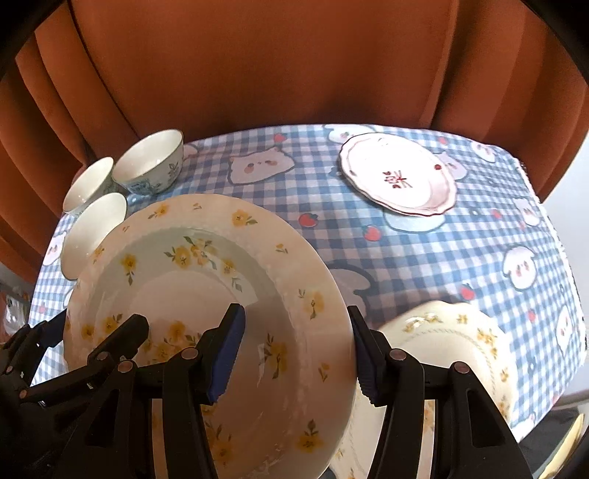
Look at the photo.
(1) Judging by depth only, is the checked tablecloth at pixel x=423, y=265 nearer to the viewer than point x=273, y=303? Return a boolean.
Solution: false
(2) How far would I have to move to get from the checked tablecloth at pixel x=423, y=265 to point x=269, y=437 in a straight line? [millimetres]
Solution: about 236 mm
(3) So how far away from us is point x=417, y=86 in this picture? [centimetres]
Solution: about 28.5 cm
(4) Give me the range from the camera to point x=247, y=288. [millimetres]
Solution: about 126 mm
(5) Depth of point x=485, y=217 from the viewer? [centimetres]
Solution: about 26.9 cm
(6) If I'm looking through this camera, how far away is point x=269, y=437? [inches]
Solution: about 3.4 in
